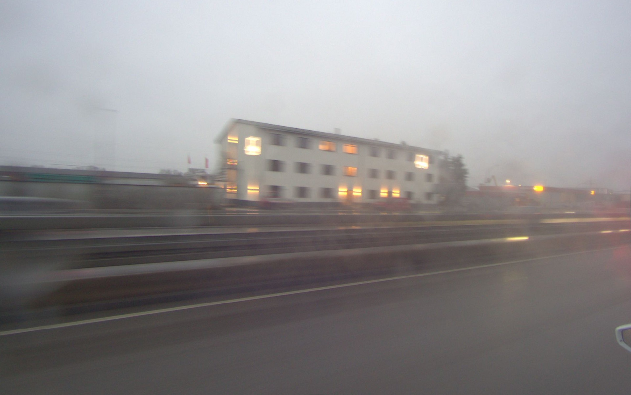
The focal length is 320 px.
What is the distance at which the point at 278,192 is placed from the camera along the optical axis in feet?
106

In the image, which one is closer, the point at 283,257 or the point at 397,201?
the point at 283,257

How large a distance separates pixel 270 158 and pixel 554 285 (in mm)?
33725

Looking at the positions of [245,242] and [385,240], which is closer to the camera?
[245,242]

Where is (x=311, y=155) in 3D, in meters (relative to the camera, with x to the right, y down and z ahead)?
(-0.85, -5.28, 40.46)

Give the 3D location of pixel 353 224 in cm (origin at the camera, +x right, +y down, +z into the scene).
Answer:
(85, 56, 772)

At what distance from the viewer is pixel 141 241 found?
5143mm

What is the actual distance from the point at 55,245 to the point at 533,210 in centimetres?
1352

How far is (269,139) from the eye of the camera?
37319 millimetres

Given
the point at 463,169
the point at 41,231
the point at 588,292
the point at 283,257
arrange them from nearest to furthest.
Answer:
the point at 41,231 < the point at 588,292 < the point at 283,257 < the point at 463,169

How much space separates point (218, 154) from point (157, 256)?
151 feet

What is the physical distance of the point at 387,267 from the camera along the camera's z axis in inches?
285

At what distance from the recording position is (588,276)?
6797 millimetres

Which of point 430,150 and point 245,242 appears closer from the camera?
point 245,242

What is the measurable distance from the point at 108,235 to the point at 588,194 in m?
63.1

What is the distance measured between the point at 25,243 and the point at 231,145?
40.9 metres

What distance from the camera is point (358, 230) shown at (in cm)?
733

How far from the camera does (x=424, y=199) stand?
5255cm

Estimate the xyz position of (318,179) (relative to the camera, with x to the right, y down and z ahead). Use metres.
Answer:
(0.14, -2.49, 41.14)

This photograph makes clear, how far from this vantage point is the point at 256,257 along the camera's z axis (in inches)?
281

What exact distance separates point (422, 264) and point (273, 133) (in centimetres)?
3205

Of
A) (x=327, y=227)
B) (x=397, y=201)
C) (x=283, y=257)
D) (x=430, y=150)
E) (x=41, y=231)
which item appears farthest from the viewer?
(x=430, y=150)

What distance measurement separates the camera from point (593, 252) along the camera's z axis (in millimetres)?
8787
